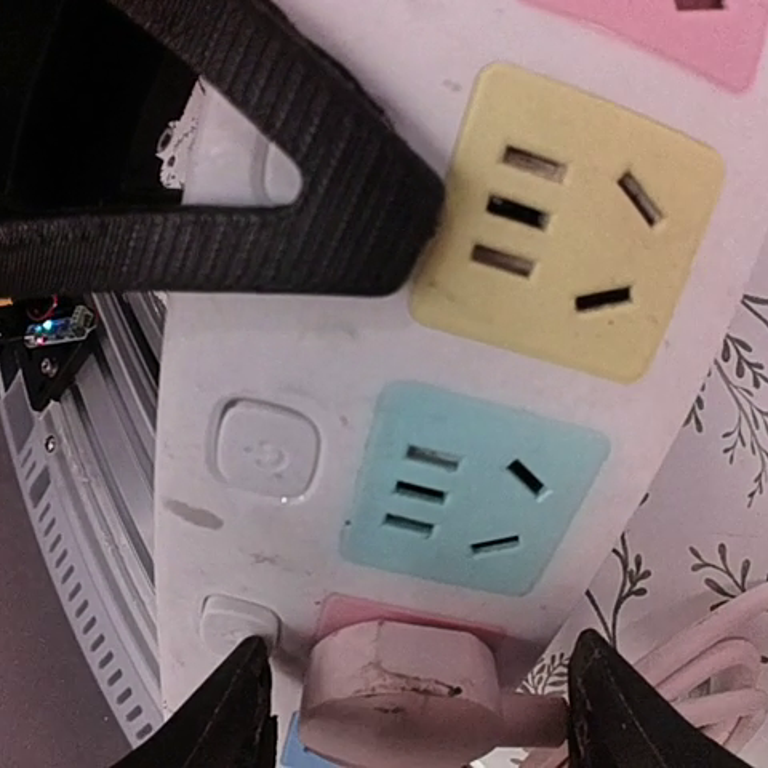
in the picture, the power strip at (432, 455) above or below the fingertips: above
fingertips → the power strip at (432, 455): 46 mm
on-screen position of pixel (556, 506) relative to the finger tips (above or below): above
